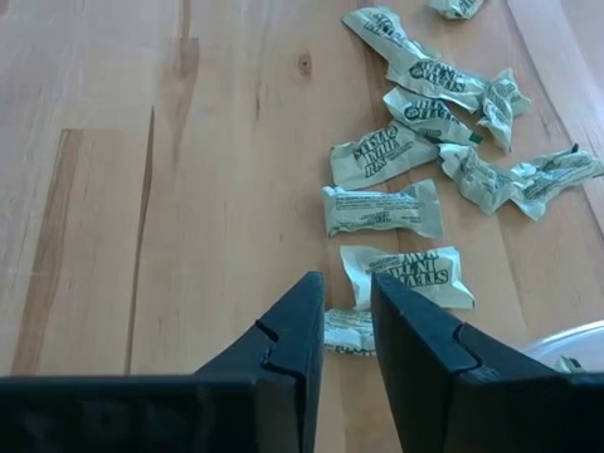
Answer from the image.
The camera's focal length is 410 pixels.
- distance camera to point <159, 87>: 0.225 meters.
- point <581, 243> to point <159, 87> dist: 0.235 meters.
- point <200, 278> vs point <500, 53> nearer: Point <200, 278>.
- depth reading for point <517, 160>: 0.217 meters.
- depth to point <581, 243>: 0.200 meters.
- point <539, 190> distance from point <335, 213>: 0.108 meters.
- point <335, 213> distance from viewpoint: 0.190 meters.
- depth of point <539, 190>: 0.206 meters.
